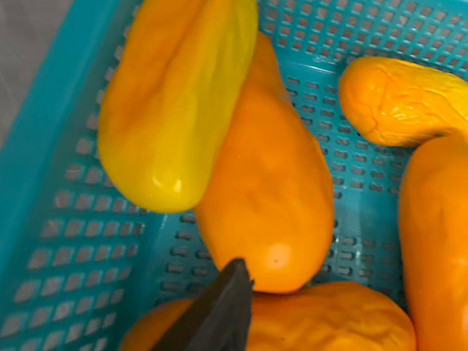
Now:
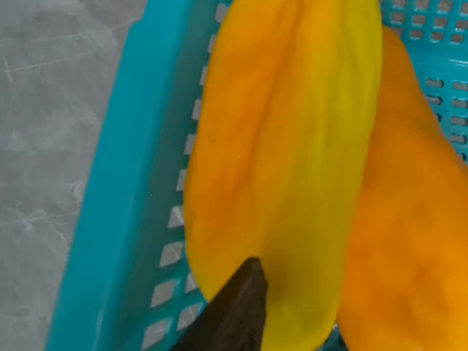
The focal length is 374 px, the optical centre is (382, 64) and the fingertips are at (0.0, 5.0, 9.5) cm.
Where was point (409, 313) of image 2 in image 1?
[254, 201]
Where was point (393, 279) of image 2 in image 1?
[245, 182]
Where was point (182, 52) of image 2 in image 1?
[115, 12]
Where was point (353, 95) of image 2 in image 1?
[234, 54]
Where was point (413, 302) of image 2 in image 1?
[257, 196]
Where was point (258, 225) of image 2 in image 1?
[162, 117]
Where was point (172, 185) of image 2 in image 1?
[93, 98]
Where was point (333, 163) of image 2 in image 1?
[216, 88]
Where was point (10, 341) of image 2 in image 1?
out of view
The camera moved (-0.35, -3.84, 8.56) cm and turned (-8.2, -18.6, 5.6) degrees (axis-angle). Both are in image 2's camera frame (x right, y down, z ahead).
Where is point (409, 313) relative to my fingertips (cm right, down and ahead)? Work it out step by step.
Match in image 1: (254, 201)
Lens distortion: small
With the camera's turn undone = (254, 201) rotated by (8.2, 18.6, -5.6) degrees = (393, 143)
Parallax in y = 143 - 313 = -170 px
Pixels from centre = 143 - 64 = 79 px
Depth = (focal length × move down - pixels from centre × move ahead) / parallax = (374 × (-3.84) - 79 × 8.56) / (-170) = (-1436.16 - 676.24) / (-170) = -2112.4 / (-170) = 12.4 cm
Right of the camera ≈ 0.9 cm
Down from the camera ≈ 7.7 cm
Offset = (right, down, depth) - fingertips = (0.9, 7.7, 12.4) - (0.0, 5.0, 9.5) = (0.9, 2.7, 2.9) cm
Between the fingers? no
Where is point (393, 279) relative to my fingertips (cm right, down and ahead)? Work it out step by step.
Match in image 1: (245, 182)
Lens distortion: small
With the camera's turn undone = (245, 182) rotated by (8.2, 18.6, -5.6) degrees = (383, 126)
Parallax in y = 126 - 279 = -153 px
Pixels from centre = 126 - 64 = 62 px
Depth = (focal length × move down - pixels from centre × move ahead) / parallax = (374 × (-3.84) - 62 × 8.56) / (-153) = (-1436.16 - 530.72) / (-153) = -1966.88 / (-153) = 12.9 cm
Right of the camera ≈ 0.4 cm
Down from the camera ≈ 7.0 cm
Offset = (right, down, depth) - fingertips = (0.4, 7.0, 12.9) - (0.0, 5.0, 9.5) = (0.4, 2.0, 3.4) cm
Between the fingers? no
